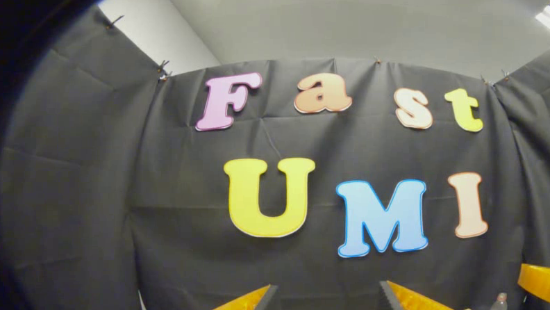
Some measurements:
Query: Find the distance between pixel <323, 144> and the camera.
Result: Approximately 860 mm
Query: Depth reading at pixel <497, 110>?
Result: Approximately 590 mm
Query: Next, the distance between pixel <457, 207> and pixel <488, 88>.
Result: Approximately 705 mm
